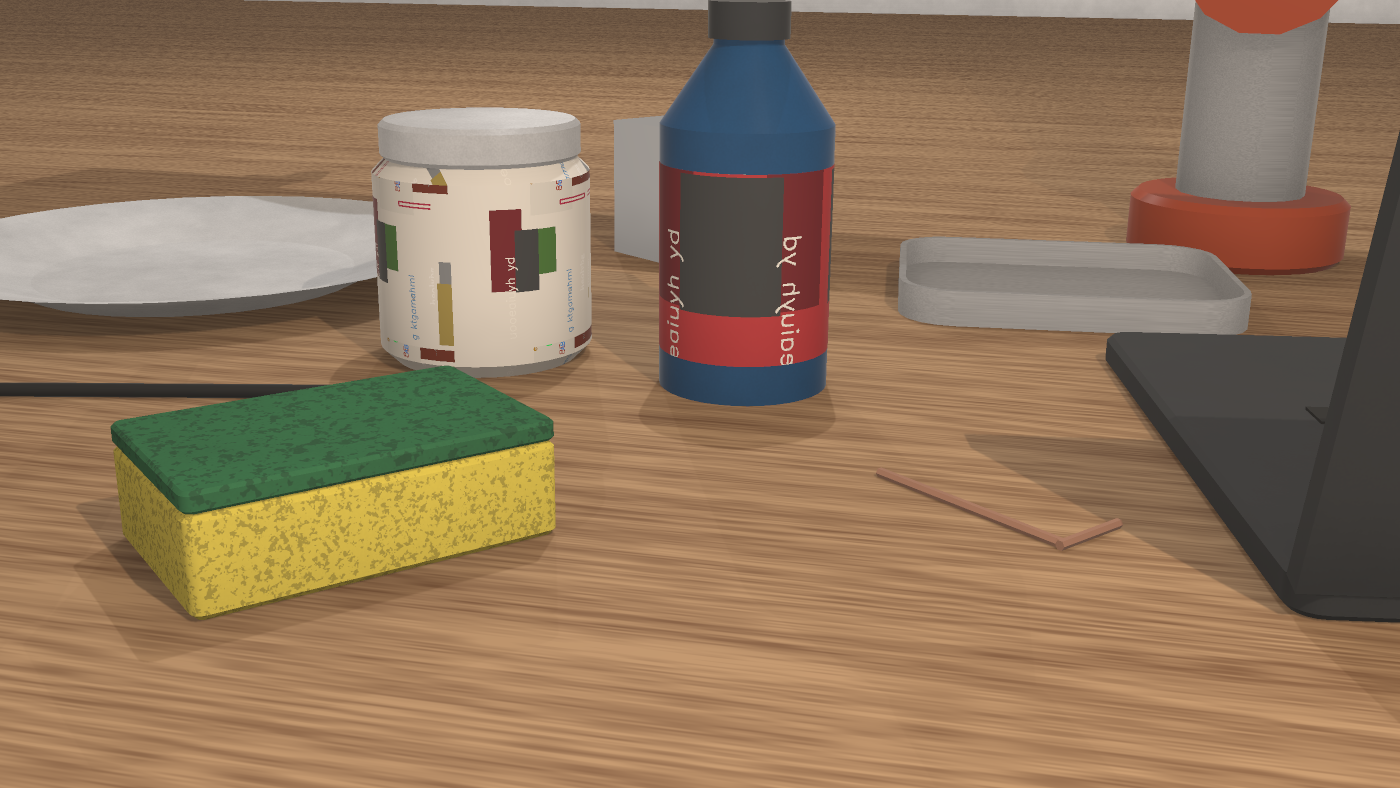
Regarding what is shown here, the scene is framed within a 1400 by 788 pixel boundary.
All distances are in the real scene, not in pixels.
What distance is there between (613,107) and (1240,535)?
3.794 feet

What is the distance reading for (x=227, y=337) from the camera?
24.21 inches

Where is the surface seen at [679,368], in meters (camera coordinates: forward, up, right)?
(0.538, 0.009, -0.008)

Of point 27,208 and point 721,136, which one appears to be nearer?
point 721,136

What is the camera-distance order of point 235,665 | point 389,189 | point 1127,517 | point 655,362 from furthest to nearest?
1. point 655,362
2. point 389,189
3. point 1127,517
4. point 235,665

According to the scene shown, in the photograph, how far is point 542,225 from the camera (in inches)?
21.57

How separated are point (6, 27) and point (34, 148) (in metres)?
1.770

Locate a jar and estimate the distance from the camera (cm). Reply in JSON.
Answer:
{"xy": [482, 239], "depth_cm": 54.0}

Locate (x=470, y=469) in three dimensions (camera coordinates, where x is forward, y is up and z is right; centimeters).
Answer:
(39.1, -2.0, -6.2)

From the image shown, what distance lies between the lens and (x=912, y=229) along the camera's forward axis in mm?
865

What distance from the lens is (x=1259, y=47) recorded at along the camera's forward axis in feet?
2.429

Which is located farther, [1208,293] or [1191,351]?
[1208,293]

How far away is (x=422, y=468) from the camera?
1.261 ft

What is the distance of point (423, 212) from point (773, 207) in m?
0.133

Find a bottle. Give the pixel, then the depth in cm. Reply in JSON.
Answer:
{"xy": [745, 219], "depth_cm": 51.0}

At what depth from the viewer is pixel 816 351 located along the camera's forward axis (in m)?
0.539

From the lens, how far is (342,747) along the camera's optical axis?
30.4 centimetres

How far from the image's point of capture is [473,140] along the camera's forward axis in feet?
1.746

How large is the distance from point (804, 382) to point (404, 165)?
0.172 meters
